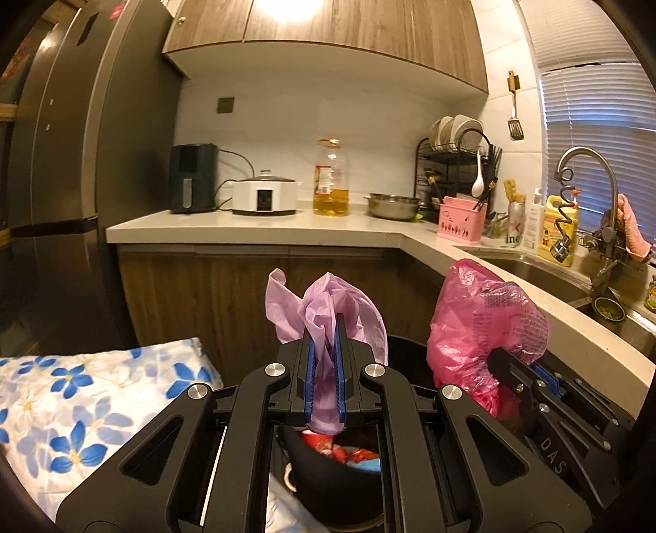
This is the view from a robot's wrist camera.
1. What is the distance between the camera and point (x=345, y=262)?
77.7cm
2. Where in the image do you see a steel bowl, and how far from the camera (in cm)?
(x=393, y=205), 107.6cm
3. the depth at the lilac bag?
12.3cm
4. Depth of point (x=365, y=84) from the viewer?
110.1cm
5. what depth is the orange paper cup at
orange paper cup not visible
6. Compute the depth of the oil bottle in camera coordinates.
102.1cm
